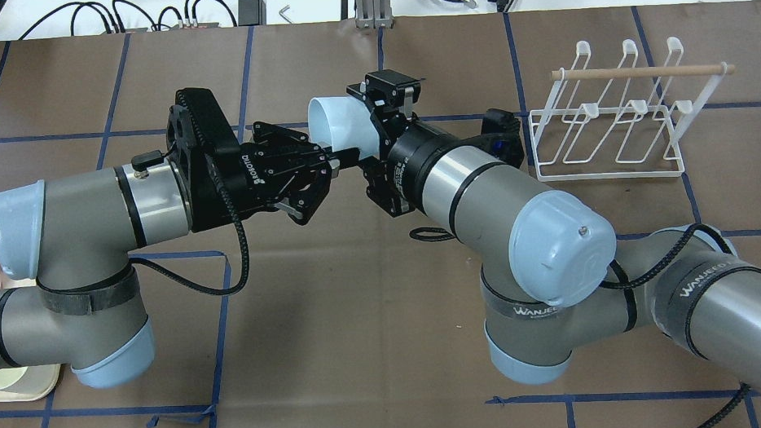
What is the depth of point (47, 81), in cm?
106.5
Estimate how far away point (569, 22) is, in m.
1.049
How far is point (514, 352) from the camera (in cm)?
49.3
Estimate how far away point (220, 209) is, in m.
0.516
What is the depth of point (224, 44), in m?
1.084
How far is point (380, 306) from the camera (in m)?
0.845
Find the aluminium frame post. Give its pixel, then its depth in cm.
(373, 11), 103.7 cm
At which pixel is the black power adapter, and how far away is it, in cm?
(252, 13), 118.9 cm
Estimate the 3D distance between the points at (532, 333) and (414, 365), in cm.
35.5
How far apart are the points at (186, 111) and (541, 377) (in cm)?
38.2
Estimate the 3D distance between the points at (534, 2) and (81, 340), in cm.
108.3
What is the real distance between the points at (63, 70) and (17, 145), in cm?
18.0
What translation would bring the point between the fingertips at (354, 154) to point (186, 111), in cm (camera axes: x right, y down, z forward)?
-13.4, -1.1, -13.6
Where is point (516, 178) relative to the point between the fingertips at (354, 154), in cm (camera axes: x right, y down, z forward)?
13.1, 4.7, -16.2
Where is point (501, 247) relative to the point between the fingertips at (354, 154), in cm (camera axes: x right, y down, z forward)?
11.5, 10.1, -18.0
